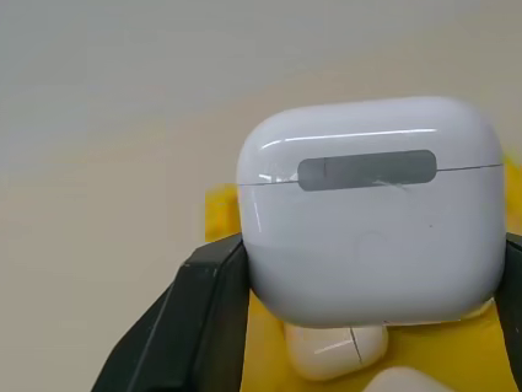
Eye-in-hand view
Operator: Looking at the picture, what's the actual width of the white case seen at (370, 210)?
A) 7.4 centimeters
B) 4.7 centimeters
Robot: B
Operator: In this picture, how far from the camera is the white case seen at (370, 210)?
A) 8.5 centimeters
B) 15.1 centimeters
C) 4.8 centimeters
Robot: A
